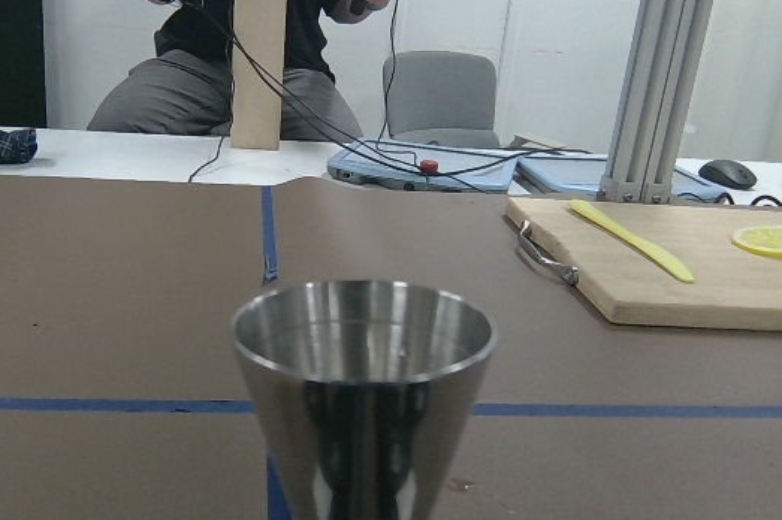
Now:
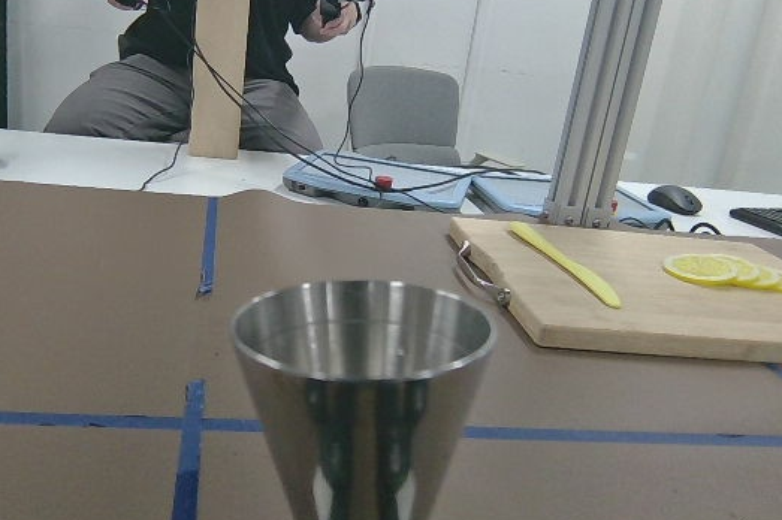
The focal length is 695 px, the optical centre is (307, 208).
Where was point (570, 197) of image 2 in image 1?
[628, 174]
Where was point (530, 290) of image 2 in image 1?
[598, 267]
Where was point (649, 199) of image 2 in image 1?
[701, 174]
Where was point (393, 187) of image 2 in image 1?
[439, 171]
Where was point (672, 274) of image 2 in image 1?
[742, 247]
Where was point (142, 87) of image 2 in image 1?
[181, 82]
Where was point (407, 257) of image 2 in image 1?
[466, 239]
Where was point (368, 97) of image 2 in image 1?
[403, 83]
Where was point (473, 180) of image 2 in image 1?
[519, 161]
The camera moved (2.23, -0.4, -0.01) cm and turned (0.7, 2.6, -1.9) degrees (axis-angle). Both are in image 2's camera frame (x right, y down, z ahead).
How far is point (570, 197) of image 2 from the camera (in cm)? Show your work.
In image 1: (628, 174)
Lens distortion: small
With the camera's turn undone = (628, 174) rotated by (-0.7, -2.6, 1.9) degrees = (591, 193)
Shift in x = 591 − 570 = 21 px
Pixels from centre = 591 − 307 = 284 px
Depth = (focal length × move right − pixels from centre × move ahead) ÷ shift = (695 × 2.23 − 284 × (-0.01)) ÷ 21 = (1549.85 − (-2.84)) ÷ 21 = 1552.69 ÷ 21 = 73.9 cm
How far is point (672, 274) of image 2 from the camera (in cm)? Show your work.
In image 1: (742, 247)
Lens distortion: small
With the camera's turn undone = (742, 247) rotated by (-0.7, -2.6, 1.9) degrees = (698, 268)
Shift in x = 698 − 672 = 26 px
Pixels from centre = 698 − 307 = 391 px
Depth = (focal length × move right − pixels from centre × move ahead) ÷ shift = (695 × 2.23 − 391 × (-0.01)) ÷ 26 = (1549.85 − (-3.91)) ÷ 26 = 1553.76 ÷ 26 = 59.8 cm
